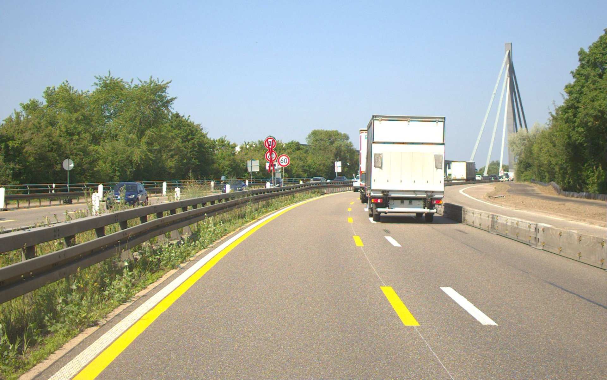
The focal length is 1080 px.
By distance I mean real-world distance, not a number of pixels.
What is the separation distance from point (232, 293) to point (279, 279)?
1.99 m

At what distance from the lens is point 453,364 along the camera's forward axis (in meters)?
8.64

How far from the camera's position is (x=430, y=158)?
109ft

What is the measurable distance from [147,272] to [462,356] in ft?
22.2

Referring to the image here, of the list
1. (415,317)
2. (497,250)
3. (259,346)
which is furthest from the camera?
(497,250)

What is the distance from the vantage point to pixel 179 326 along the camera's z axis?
1064 cm

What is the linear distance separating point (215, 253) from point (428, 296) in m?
7.31

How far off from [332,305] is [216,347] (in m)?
3.27

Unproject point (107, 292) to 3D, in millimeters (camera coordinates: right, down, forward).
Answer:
(-2314, 1255, 12944)

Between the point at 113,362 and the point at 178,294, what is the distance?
4.40 metres

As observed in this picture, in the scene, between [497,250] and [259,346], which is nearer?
[259,346]

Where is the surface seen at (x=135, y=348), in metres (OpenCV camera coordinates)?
(-1.43, 1.38, 9.31)

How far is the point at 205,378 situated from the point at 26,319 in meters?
2.77

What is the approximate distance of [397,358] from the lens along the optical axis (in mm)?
9001

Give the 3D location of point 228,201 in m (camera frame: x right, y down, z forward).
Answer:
(-2.26, 0.48, 33.35)

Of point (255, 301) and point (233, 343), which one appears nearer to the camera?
point (233, 343)

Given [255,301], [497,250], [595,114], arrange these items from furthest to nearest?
[595,114] > [497,250] > [255,301]

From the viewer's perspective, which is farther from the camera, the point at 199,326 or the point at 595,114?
the point at 595,114

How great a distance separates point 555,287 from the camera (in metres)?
14.8

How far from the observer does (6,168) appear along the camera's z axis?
78.1 m

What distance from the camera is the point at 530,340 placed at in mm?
10065

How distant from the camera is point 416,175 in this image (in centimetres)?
3315

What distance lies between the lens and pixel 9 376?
789 cm
